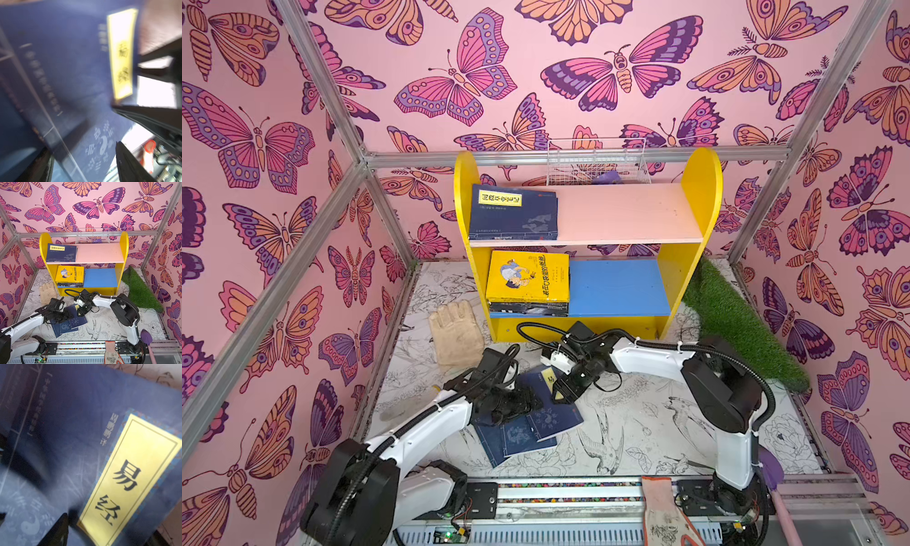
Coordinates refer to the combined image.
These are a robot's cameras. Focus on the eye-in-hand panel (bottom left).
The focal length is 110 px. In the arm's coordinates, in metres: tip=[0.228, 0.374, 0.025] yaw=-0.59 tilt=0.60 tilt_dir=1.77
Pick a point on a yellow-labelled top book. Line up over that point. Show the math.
Yellow-labelled top book: pixel (135, 470)
Going straight down, the gripper lands at: (100, 519)
Gap right in the picture ≈ 0.030 m
Gap up in the picture ≈ 0.044 m
Picture right, in the arm's axes = (cos(yaw), sin(yaw)) = (cos(-0.59), sin(-0.59)) = (0.831, -0.556)
Picture up, in the arm's axes = (-sin(yaw), cos(yaw)) = (0.556, 0.831)
Move = gap right · picture right + gap up · picture up = 0.030 · (0.831, -0.556) + 0.044 · (0.556, 0.831) = (0.049, 0.020) m
New position = tip + move = (0.228, 0.374) + (0.049, 0.020) = (0.277, 0.394) m
Length of the move = √(0.049² + 0.020²) = 0.053 m
Lined up to begin with (within 0.02 m)? 0.053 ≥ 0.02, so no
